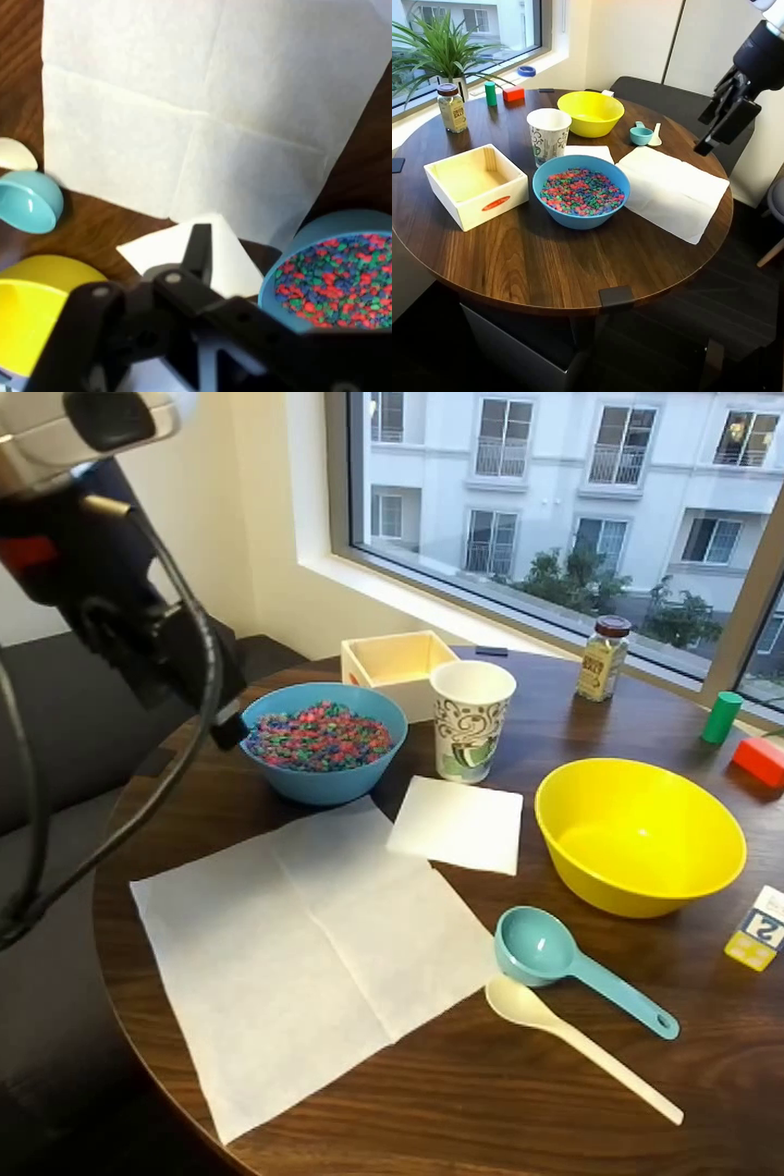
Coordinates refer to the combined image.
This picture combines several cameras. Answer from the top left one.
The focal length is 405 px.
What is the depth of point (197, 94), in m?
0.31
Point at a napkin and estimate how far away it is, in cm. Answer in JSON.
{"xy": [213, 105], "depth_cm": 31.5}
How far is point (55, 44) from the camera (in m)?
0.29
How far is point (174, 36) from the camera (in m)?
0.28
